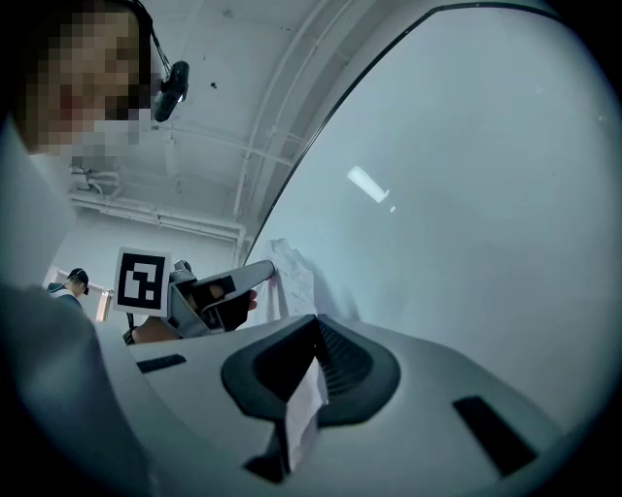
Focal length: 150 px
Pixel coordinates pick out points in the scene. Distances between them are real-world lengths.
The straight-line distance between pixel x=233, y=140 and pixel x=332, y=300 is 2.37 m.
Pixel x=404, y=286 appears at a camera distance of 0.08 m.
In camera coordinates, pixel x=332, y=300 has a depth of 0.14 m.
Given pixel x=249, y=217 and pixel x=386, y=145, the farther one from the lens is pixel x=249, y=217.
The distance between the lens and pixel x=233, y=140 is 1.60 m.
The photo places pixel x=204, y=245 at a depth of 1.85 m.
Relative to the camera, pixel x=335, y=312 sits at a depth of 0.13 m.
The actual distance between pixel x=335, y=312 and pixel x=249, y=217 is close to 2.63 m.
